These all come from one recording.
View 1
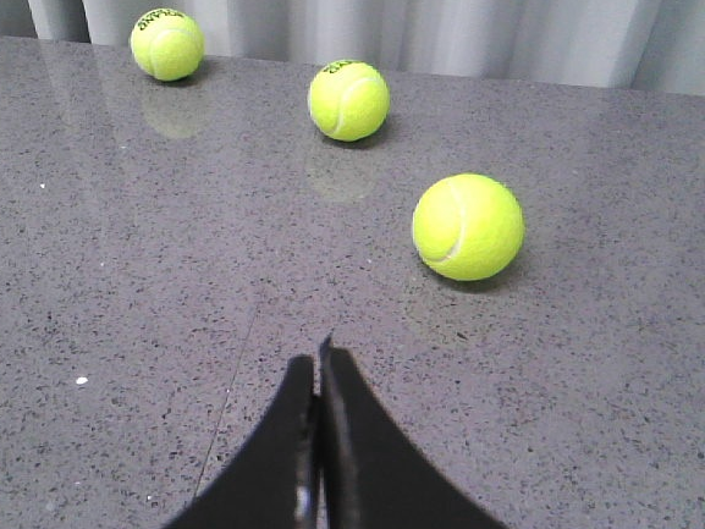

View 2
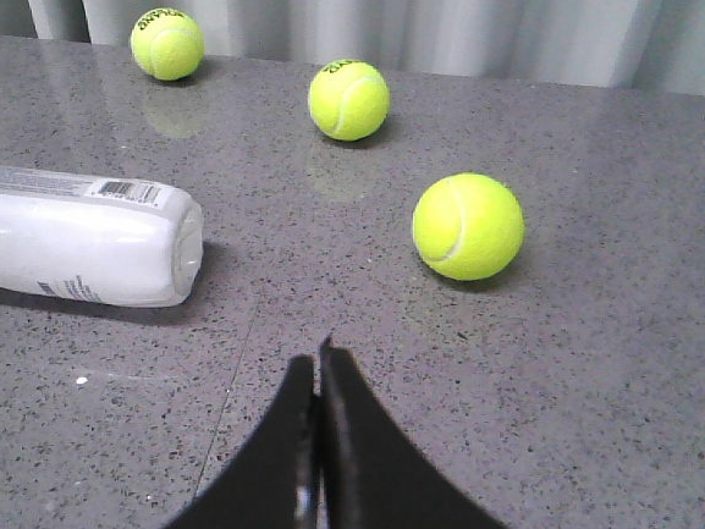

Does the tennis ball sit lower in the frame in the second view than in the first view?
No

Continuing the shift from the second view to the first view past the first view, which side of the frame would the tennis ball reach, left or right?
Right

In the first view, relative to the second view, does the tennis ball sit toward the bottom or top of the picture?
Bottom

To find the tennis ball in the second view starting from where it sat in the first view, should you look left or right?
Left

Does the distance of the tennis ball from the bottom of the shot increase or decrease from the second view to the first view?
Decrease

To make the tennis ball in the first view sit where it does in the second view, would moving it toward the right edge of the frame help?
No

